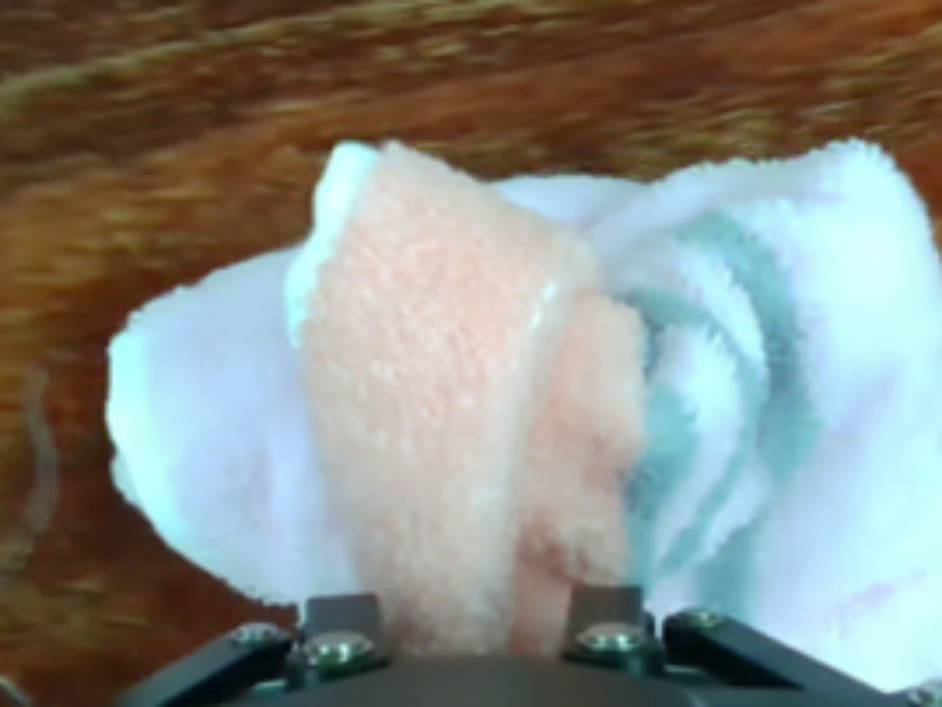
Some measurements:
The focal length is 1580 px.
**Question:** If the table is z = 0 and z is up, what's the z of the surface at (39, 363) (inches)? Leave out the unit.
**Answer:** 0.0

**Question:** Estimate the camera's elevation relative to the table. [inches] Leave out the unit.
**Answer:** 12.2

